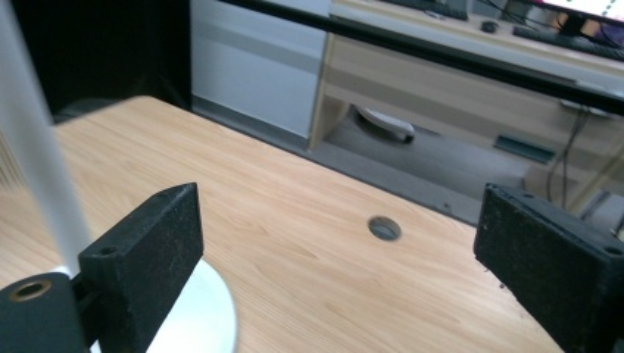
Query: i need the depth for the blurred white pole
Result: About 0.15 metres
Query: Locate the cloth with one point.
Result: The camera can't see the cloth from here.
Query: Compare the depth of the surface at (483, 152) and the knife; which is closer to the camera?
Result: I'd need a view that shows the knife, and this one doesn't.
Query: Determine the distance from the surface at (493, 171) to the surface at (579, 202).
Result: About 0.61 metres
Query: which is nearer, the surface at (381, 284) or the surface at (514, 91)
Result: The surface at (381, 284)
